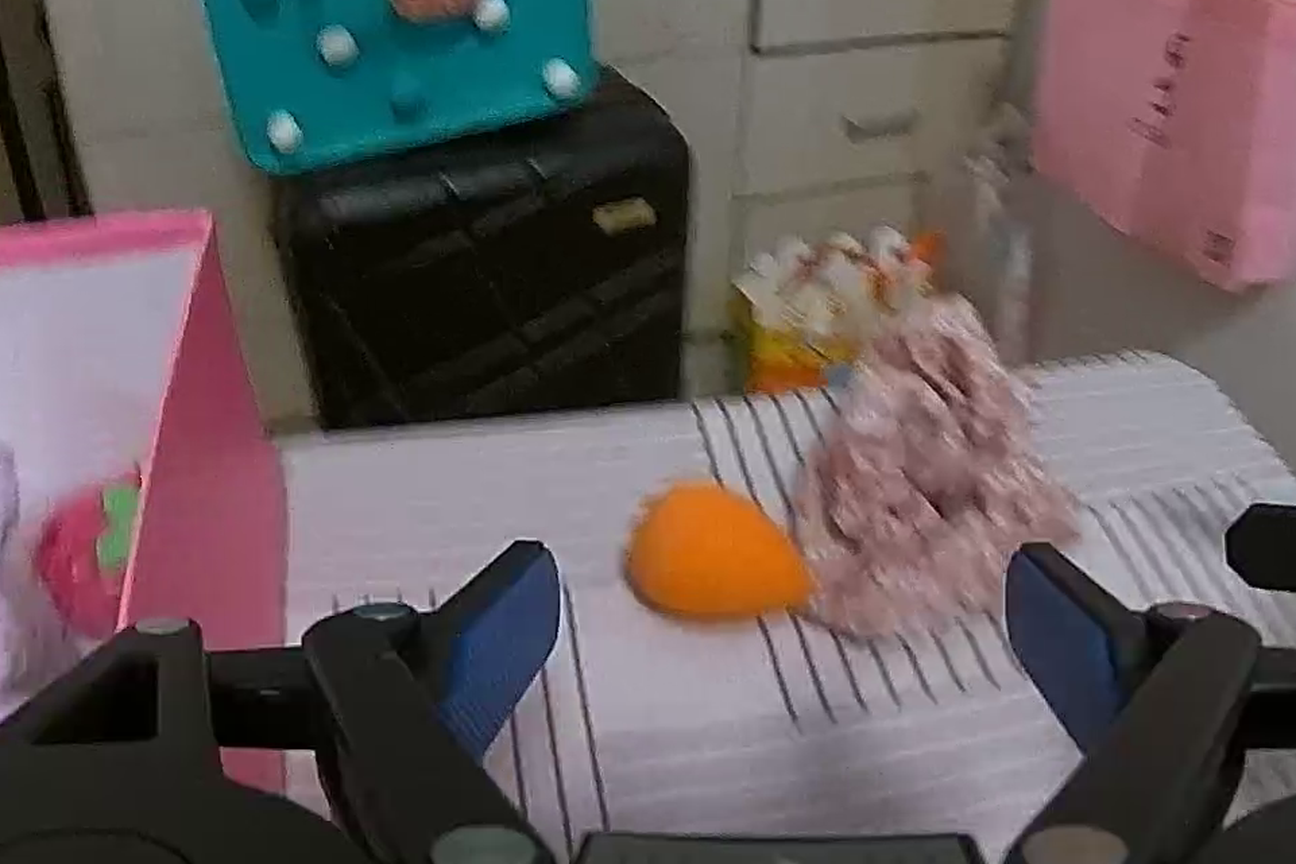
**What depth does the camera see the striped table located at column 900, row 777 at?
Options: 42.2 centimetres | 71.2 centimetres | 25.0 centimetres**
25.0 centimetres

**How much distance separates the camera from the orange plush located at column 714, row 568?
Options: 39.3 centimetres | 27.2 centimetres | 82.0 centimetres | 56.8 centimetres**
27.2 centimetres

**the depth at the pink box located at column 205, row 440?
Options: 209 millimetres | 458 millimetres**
209 millimetres

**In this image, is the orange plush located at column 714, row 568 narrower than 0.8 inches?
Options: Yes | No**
No

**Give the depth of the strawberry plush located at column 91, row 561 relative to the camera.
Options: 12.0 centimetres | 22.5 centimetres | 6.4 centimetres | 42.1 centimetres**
22.5 centimetres

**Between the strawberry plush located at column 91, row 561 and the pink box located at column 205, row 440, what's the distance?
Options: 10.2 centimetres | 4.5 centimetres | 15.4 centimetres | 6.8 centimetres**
6.8 centimetres

